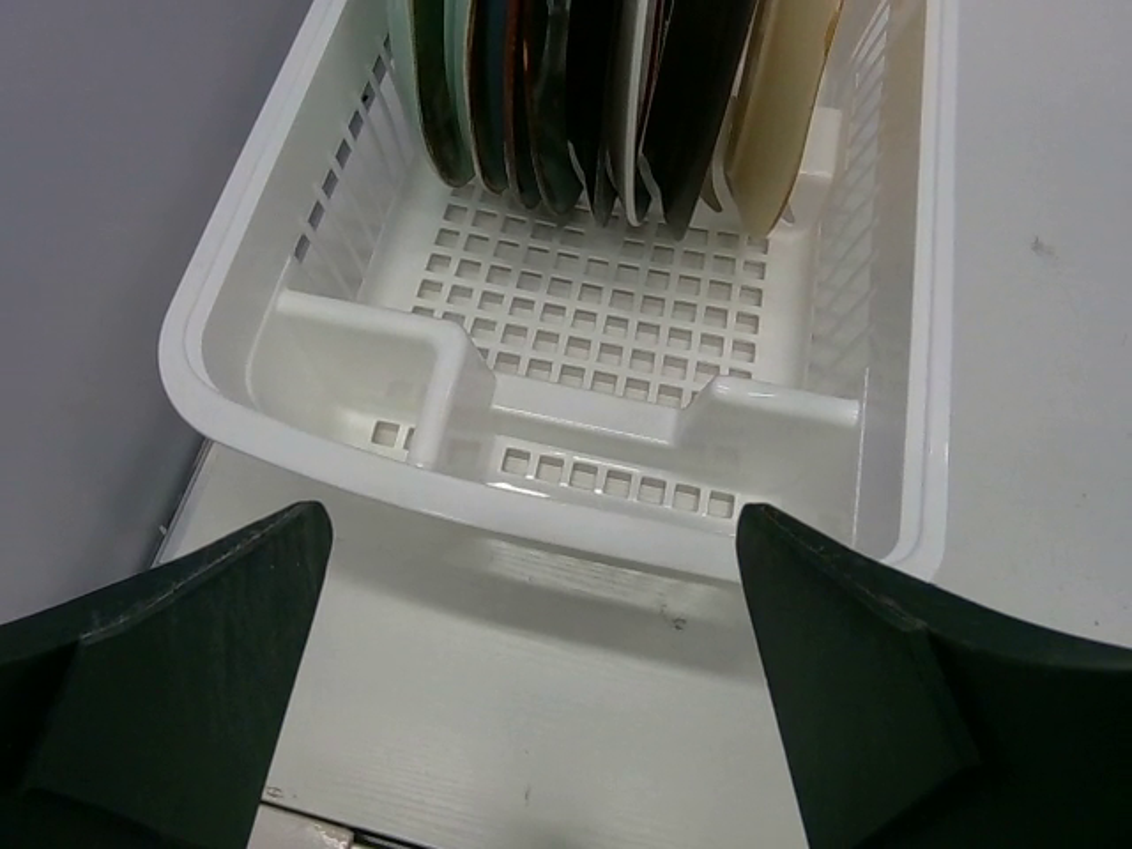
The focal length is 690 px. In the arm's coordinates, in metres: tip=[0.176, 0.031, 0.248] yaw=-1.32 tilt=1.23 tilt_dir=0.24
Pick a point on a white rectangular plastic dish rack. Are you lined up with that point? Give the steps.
White rectangular plastic dish rack: pixel (584, 531)
Where the gripper would land, going straight down: (546, 618)
Gap right in the picture ≈ 0.016 m
Gap up in the picture ≈ 0.019 m
Picture right, in the arm's axes = (cos(yaw), sin(yaw)) = (cos(-1.32), sin(-1.32)) = (0.248, -0.969)
Picture up, in the arm's axes = (-sin(yaw), cos(yaw)) = (0.969, 0.248)
Move = gap right × picture right + gap up × picture up = 0.016 × (0.248, -0.969) + 0.019 × (0.969, 0.248) = (0.022, -0.011) m
Target = tip + move = (0.176, 0.031) + (0.022, -0.011) = (0.198, 0.020) m
Distance to move = √(0.022² + (-0.011)²) = 0.025 m
Lined up (within 0.02 m)? 0.025 ≥ 0.02, so no
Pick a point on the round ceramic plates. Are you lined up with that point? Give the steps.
Round ceramic plates: pixel (602, 89)
Where the gripper would land, going straight down: (546, 618)
Gap right in the picture ≈ 0.026 m
Gap up in the picture ≈ 0.217 m
Picture right, in the arm's axes = (cos(yaw), sin(yaw)) = (cos(-1.32), sin(-1.32)) = (0.248, -0.969)
Picture up, in the arm's axes = (-sin(yaw), cos(yaw)) = (0.969, 0.248)
Move = gap right × picture right + gap up × picture up = 0.026 × (0.248, -0.969) + 0.217 × (0.969, 0.248) = (0.217, 0.029) m
Target = tip + move = (0.176, 0.031) + (0.217, 0.029) = (0.393, 0.060) m
Distance to move = √(0.217² + 0.029²) = 0.219 m
Lined up (within 0.02 m)? 0.219 ≥ 0.02, so no
